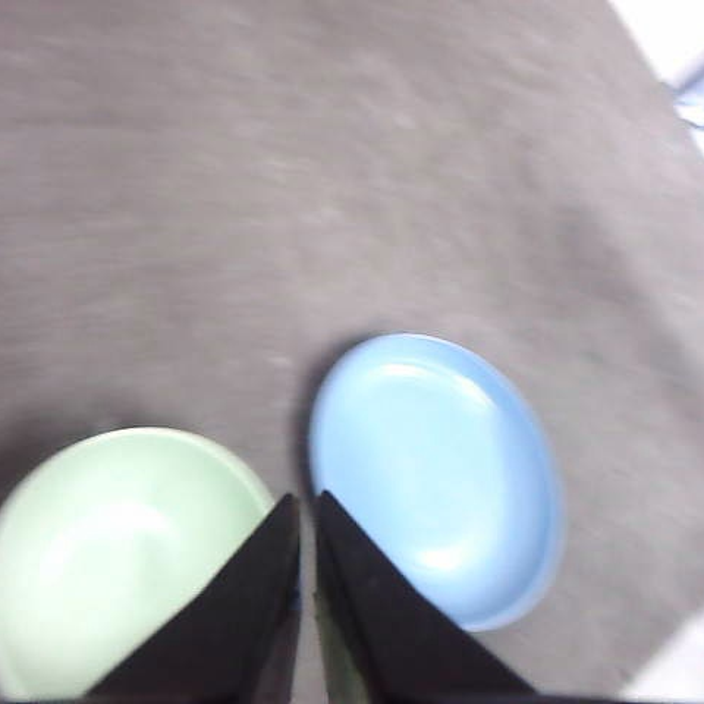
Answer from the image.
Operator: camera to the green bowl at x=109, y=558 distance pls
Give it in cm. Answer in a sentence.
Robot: I'd say 34.8 centimeters.
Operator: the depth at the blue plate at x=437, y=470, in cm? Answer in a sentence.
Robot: The depth is 46.8 centimeters.
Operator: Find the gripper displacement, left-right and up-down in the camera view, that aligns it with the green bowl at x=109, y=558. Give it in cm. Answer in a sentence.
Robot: Move the gripper 10.5 centimeters left and 15.1 centimeters down.
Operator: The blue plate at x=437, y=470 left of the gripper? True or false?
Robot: false
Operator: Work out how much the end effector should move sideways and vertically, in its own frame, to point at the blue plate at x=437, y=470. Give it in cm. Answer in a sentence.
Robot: In the gripper's own frame, pointing the fingers straight at the blue plate at x=437, y=470 calls for a shift of 8.9 centimeters right and 17.0 centimeters down.
